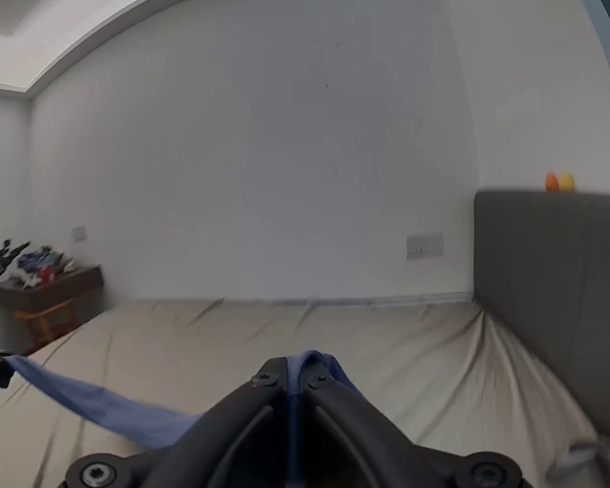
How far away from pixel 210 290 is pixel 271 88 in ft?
3.518

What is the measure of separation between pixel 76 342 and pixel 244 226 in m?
1.013

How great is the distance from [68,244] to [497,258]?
2.618 m

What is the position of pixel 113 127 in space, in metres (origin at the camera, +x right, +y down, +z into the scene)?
(-1.167, -0.720, 1.327)

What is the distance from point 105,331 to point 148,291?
1.522 ft

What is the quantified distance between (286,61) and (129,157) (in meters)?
1.024

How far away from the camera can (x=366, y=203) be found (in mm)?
1196

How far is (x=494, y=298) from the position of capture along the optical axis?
2.989 ft

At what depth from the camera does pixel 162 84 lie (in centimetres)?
123.1

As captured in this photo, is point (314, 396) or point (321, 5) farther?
point (321, 5)

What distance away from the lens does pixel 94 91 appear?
51.28 inches

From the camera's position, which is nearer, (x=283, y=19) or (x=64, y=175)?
(x=283, y=19)

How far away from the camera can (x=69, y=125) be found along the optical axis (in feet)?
4.539

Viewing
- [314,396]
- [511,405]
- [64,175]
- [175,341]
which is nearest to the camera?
[314,396]

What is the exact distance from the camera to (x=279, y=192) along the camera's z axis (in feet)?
4.102

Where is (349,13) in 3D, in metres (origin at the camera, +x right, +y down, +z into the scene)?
(0.230, -1.118, 1.023)

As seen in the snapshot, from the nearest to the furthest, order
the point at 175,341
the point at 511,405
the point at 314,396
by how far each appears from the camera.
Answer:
1. the point at 314,396
2. the point at 511,405
3. the point at 175,341

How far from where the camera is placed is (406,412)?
54.8 cm

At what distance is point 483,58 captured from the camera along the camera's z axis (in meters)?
0.780

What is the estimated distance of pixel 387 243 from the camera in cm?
121.4

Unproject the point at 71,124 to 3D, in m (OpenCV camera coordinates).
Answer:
(-1.674, -0.872, 1.380)

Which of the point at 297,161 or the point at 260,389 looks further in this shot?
the point at 297,161

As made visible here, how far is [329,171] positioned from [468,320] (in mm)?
849
